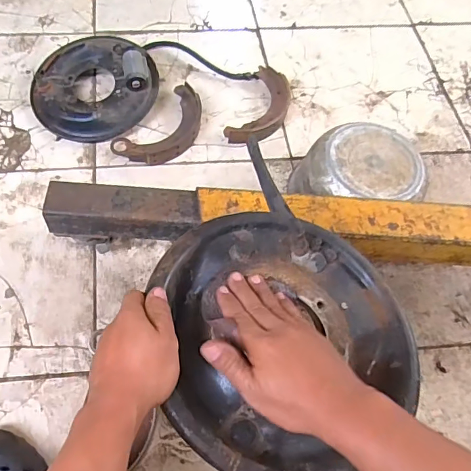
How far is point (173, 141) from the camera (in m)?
0.916
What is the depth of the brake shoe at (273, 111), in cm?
96.6
